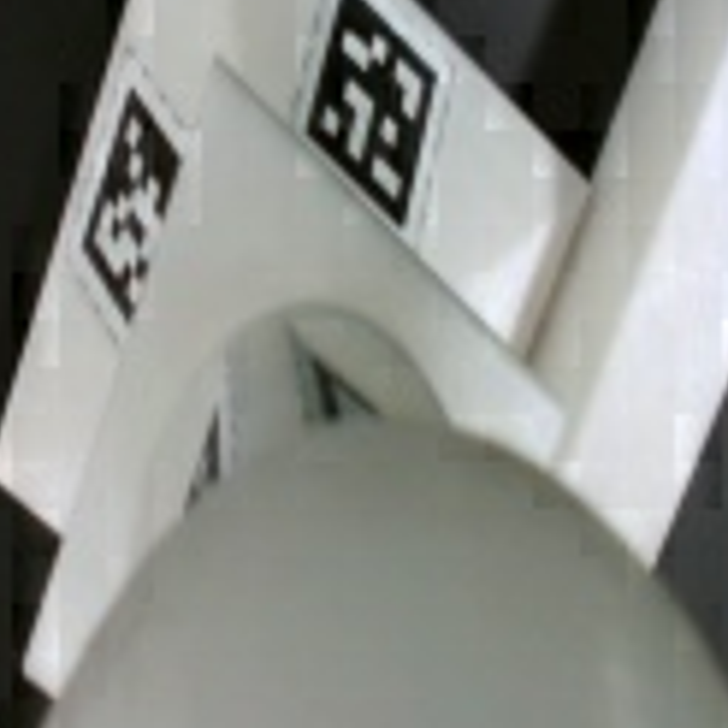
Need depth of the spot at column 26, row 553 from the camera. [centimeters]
19.3 centimeters

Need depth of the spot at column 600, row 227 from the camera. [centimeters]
17.9 centimeters

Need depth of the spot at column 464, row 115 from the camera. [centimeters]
17.0 centimeters

